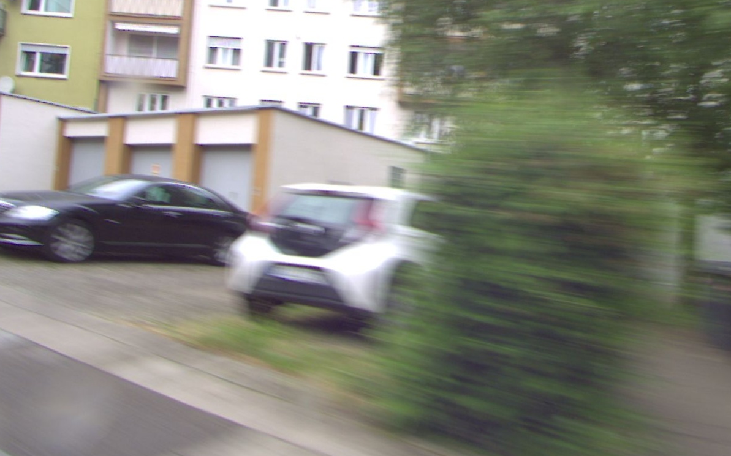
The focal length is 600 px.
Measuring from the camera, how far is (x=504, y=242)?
10.5 feet

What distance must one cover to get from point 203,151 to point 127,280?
9.49 metres

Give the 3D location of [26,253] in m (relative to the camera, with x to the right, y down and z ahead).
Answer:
(-5.31, 0.38, 10.19)

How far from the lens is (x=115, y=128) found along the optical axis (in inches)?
769

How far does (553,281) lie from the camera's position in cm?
310

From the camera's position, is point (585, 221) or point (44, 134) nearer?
point (585, 221)

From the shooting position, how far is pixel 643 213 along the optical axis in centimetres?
298

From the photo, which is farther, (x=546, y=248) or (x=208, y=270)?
(x=208, y=270)

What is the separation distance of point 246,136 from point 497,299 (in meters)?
14.0

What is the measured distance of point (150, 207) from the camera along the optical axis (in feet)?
34.4

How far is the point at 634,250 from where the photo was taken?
10.6 feet

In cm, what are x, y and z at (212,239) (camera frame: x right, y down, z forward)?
(-282, 19, 1168)

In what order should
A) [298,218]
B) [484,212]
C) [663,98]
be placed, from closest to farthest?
[484,212]
[298,218]
[663,98]

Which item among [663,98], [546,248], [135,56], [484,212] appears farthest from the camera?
[135,56]

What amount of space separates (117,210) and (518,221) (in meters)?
8.32

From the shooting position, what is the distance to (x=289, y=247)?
588cm

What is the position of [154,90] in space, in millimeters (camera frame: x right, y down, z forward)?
(-9547, -6086, 28598)

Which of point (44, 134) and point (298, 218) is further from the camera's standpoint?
point (44, 134)

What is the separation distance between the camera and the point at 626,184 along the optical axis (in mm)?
3203

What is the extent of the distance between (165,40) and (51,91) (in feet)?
18.3

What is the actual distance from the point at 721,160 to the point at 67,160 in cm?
1974

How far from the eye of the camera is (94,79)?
1140 inches

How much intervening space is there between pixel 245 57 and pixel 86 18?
7.65 m
